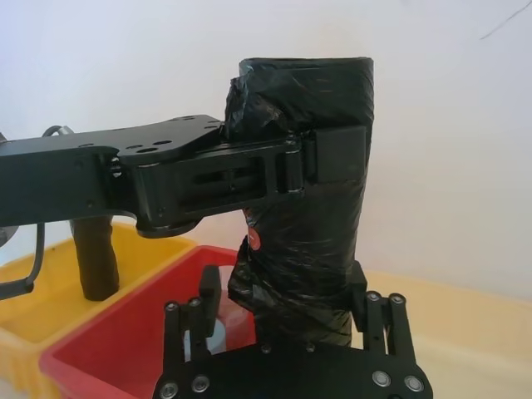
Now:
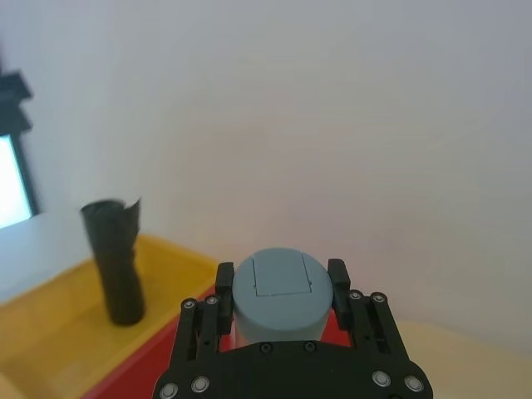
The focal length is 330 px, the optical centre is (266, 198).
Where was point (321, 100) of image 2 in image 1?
hidden
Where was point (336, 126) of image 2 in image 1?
hidden
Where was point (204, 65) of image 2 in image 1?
[176, 70]
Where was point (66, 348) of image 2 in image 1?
[42, 321]
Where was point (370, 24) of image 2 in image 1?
[310, 36]
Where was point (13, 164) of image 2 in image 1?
out of view
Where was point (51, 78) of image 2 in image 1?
[23, 85]
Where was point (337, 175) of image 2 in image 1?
hidden
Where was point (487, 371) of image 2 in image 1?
[414, 306]
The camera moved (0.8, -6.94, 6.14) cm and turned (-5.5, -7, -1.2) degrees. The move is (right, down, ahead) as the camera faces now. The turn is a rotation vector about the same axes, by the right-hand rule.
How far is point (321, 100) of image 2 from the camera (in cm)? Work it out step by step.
Same point in image 1: hidden, so can't triangulate
Depth: about 36.1 cm
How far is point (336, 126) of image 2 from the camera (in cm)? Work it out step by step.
Same point in image 1: hidden, so can't triangulate
Depth: about 36.3 cm
